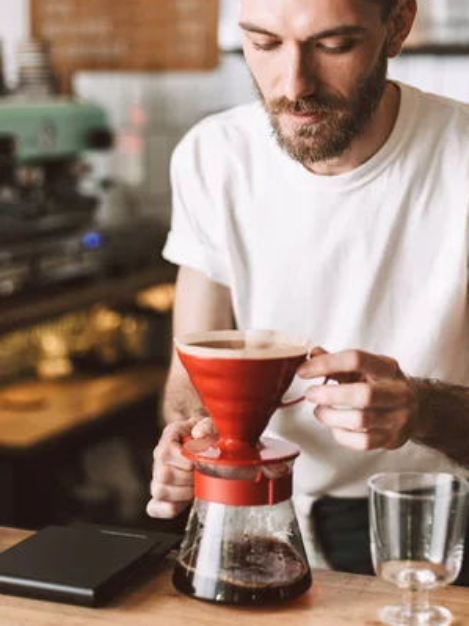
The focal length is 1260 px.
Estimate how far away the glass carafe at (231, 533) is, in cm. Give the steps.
Edges: (266, 463), (266, 606)
Physical size ≈ 16.4 cm
Apparent size = 606 - 463 = 143 px
Depth = focal length · physical size / apparent size = 1260 · 16.4 / 143 = 144.5 cm
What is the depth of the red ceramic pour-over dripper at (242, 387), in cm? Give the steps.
Edges: (176, 354), (309, 354)
Physical size ≈ 14.8 cm
Apparent size = 309 - 176 = 133 px
Depth = focal length · physical size / apparent size = 1260 · 14.8 / 133 = 140.2 cm
